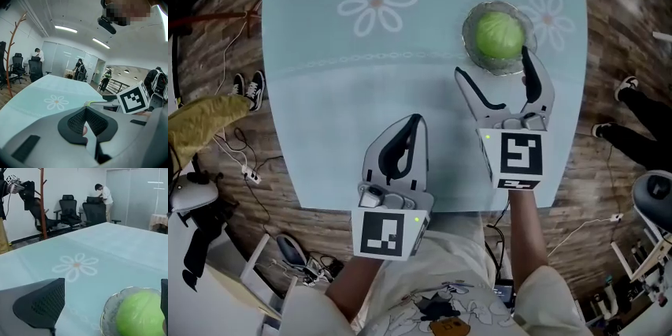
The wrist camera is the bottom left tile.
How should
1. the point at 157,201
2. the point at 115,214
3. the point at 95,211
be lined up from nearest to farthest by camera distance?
the point at 95,211
the point at 157,201
the point at 115,214

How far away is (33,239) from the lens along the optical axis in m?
2.595

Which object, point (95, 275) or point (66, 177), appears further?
point (66, 177)

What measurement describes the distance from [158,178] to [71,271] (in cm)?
361.4

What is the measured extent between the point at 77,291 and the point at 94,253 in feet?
0.648

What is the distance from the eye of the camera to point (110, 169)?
2.844 meters

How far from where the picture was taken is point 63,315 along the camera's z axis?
0.208 metres

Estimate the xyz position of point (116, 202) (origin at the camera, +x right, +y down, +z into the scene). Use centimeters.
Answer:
(116.3, -184.6, 324.4)

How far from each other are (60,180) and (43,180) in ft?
1.528

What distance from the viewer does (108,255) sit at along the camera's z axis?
1.305 feet

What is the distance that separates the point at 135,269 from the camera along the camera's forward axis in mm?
307

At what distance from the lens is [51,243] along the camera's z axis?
20.81 inches

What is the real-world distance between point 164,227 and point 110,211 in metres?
2.138

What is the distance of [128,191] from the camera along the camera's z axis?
9.058 ft

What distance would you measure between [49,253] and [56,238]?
16.6 cm

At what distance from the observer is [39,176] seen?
2015mm

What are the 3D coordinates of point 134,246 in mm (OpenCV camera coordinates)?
(251, -23, 453)

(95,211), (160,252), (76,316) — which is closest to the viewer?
(76,316)

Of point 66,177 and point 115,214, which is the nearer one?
point 66,177

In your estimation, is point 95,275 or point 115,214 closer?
point 95,275

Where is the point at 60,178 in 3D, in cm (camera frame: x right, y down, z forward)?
(-77.8, -194.3, 233.2)

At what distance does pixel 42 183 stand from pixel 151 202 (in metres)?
3.138

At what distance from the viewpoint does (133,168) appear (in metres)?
2.293
